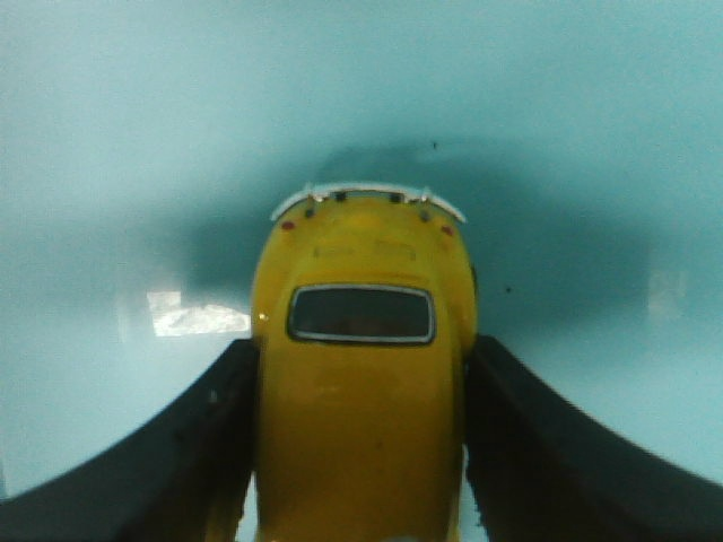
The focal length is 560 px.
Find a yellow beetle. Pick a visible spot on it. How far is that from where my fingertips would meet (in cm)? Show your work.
Where the fingertips would meet: at (360, 406), depth ≈ 11.6 cm
Yellow beetle: at (365, 307), depth ≈ 10.6 cm
Forward = object depth - fingertip depth = 10.6 - 11.6 = -1.0 cm
Right of the fingertips ≈ 0.1 cm
Down from the fingertips ≈ -2.2 cm
Distance = sqrt(forward^2 + right^2 + down^2) = sqrt((-1.0)^2 + 0.1^2 + (-2.2)^2) = 2.4 cm
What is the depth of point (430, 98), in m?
0.132
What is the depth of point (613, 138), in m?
0.134
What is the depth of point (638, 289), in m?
0.141
